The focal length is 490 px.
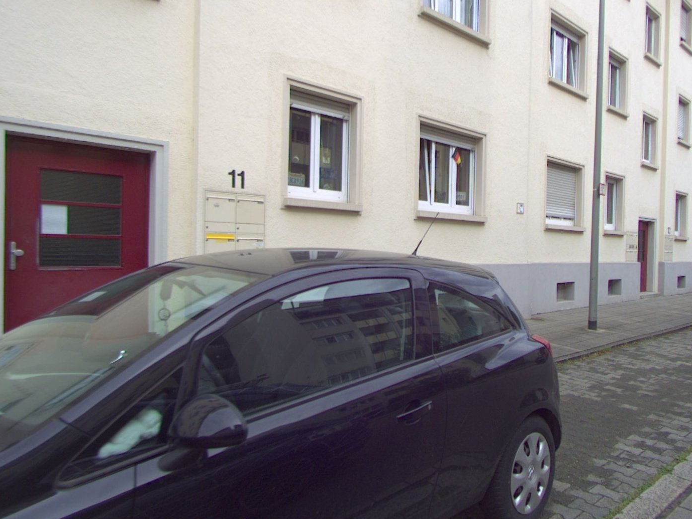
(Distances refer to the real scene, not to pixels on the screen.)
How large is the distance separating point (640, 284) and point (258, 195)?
1216 centimetres

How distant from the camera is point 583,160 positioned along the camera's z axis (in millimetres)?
11388

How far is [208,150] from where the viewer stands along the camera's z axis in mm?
5570

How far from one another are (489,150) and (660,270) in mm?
9885

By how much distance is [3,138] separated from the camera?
4.51 m

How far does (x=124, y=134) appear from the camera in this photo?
5.12 m

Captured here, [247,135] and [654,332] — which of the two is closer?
[247,135]

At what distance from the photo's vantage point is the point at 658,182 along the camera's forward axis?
1485 centimetres

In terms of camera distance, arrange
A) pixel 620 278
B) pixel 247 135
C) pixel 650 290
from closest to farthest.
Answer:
pixel 247 135
pixel 620 278
pixel 650 290

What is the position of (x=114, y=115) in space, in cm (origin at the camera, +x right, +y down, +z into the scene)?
(-232, -139, 505)

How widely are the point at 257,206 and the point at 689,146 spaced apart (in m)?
16.5

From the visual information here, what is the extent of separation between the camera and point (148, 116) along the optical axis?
208 inches

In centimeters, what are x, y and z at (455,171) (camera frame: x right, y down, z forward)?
(192, -148, 851)

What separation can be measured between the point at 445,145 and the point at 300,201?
372 cm

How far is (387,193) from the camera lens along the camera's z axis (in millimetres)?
7272

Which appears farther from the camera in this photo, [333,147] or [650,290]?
[650,290]

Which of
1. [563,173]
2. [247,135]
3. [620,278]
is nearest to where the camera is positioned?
[247,135]

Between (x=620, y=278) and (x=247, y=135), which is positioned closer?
(x=247, y=135)

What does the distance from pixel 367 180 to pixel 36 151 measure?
12.9 feet

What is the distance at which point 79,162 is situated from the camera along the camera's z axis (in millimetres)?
5042

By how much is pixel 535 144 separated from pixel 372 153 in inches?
188

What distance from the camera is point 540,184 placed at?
33.8 feet

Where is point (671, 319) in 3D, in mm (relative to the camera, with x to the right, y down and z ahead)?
(6882, 1225, 10165)
